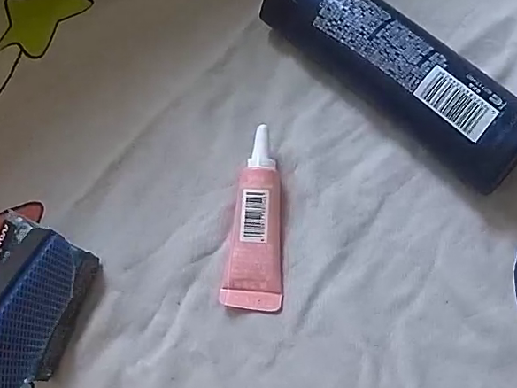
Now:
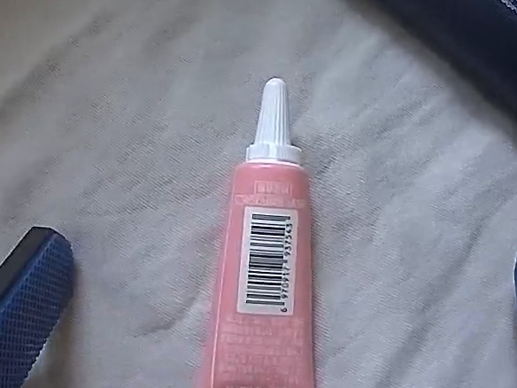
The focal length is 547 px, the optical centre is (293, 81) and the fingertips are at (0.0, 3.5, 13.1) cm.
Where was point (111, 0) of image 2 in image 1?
[182, 88]
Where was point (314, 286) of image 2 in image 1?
[282, 229]
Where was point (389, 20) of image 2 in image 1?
[337, 84]
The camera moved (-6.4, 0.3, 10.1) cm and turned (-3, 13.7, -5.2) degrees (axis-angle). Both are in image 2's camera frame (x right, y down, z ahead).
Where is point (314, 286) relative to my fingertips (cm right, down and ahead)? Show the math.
Same point in image 1: (282, 229)
Lens distortion: small
With the camera's turn undone = (282, 229) rotated by (3, -13.7, 5.2) degrees = (136, 196)
Parallax in x = 136 − 314 = -178 px
Pixels from centre = 136 − 293 = -157 px
Depth = (focal length × move right − pixels from centre × move ahead) / parallax = (547 × (-6.4) − (-157) × 10.1) / (-178) = (-3500.8 − (-1585.7)) / (-178) = -1915.1 / (-178) = 10.8 cm
Right of the camera ≈ 0.4 cm
Down from the camera ≈ 4.2 cm
Offset = (right, down, depth) − fingertips = (0.4, 4.2, 10.8) − (0.0, 3.5, 13.1) = (0.4, 0.7, -2.3) cm
Would closing now pinch that exact spot? yes
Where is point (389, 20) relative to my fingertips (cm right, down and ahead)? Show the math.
Same point in image 1: (337, 84)
Lens distortion: small
With the camera's turn undone = (337, 84) rotated by (3, -13.7, 5.2) degrees = (206, 53)
Parallax in x = 206 − 389 = -183 px
Pixels from centre = 206 − 293 = -87 px
Depth = (focal length × move right − pixels from centre × move ahead) / parallax = (547 × (-6.4) − (-87) × 10.1) / (-183) = (-3500.8 − (-878.7)) / (-183) = -2622.1 / (-183) = 14.3 cm
Right of the camera = (x − centre x) × depth / focal length = (389 − 293) × 14.3 / 547 = 2.5 cm
Down from the camera = (y − centre y) × depth / focal length = (20 − 81) × 14.3 / 547 = -1.6 cm
Offset = (right, down, depth) − fingertips = (2.5, -1.6, 14.3) − (0.0, 3.5, 13.1) = (2.5, -5.1, 1.2) cm
Would closing now pinch that exact spot? no
